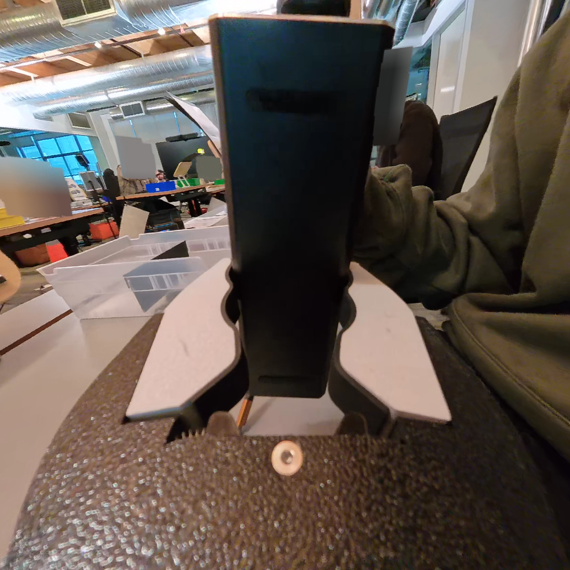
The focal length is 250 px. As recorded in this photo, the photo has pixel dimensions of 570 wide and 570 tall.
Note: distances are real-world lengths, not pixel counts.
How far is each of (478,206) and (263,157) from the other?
278mm

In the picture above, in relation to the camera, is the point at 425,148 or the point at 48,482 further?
the point at 425,148

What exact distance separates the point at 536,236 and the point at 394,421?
0.840ft

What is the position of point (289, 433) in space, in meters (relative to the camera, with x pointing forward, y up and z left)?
(0.214, -0.125, -0.004)

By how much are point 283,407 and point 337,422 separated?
0.05 metres

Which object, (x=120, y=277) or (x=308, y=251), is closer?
(x=308, y=251)

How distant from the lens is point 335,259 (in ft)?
0.33

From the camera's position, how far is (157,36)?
12.760 ft

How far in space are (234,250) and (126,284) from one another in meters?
0.38

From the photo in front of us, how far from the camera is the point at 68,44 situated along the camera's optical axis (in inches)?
125.54

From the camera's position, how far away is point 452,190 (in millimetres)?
1018

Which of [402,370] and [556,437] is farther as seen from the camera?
[556,437]

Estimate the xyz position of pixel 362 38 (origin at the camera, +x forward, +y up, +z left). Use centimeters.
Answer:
(6.6, 6.5, -2.1)

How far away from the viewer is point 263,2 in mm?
2859

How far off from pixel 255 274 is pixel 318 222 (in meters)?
0.03

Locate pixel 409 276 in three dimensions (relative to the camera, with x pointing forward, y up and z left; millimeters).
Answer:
(289, 10, -143)

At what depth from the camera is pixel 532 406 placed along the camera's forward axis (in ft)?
0.61

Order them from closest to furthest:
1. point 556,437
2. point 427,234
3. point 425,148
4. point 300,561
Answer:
point 300,561
point 556,437
point 427,234
point 425,148

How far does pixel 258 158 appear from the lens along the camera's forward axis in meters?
0.08

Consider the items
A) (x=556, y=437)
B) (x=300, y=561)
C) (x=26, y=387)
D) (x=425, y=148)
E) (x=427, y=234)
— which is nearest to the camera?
(x=300, y=561)

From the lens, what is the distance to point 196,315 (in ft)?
0.30

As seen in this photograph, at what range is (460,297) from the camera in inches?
10.90

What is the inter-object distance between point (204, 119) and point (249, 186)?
4.751 ft
